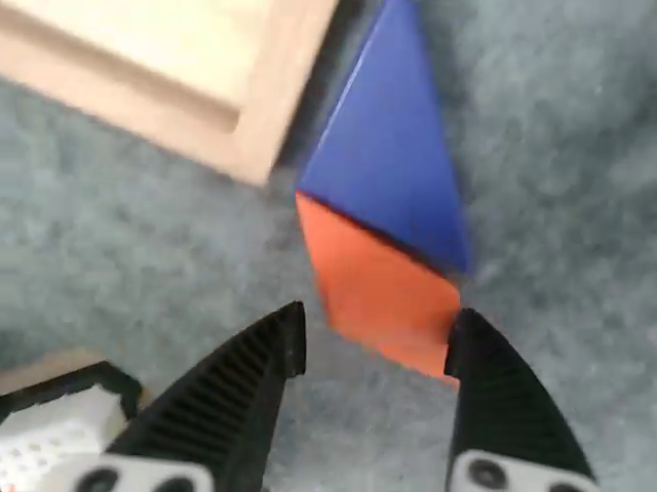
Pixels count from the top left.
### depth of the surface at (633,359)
5.1 inches.

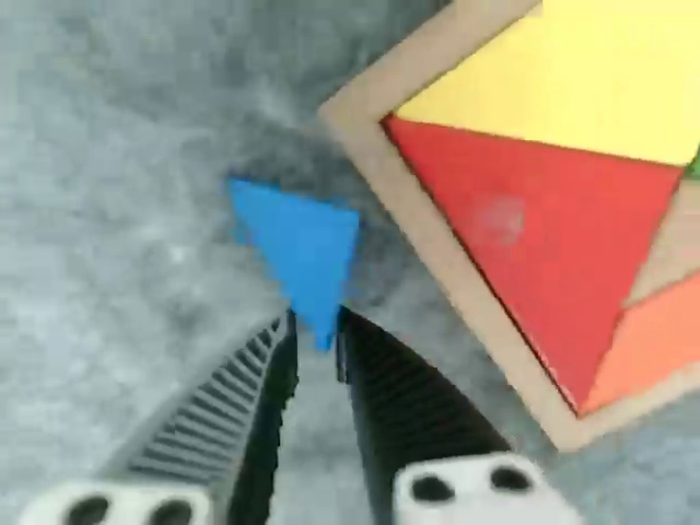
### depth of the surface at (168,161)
4.7 inches.

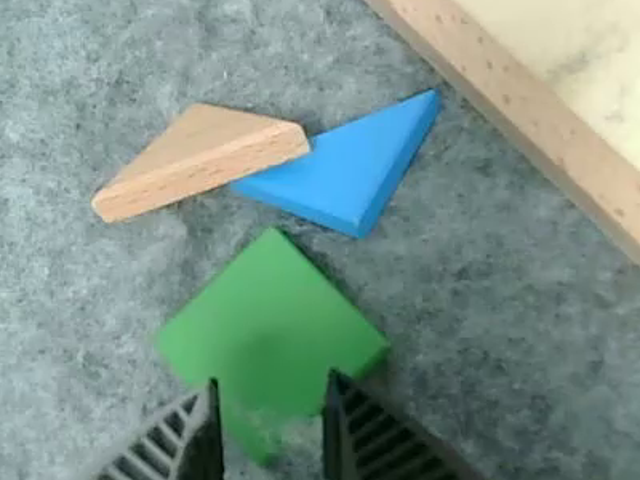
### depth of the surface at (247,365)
5.3 inches.

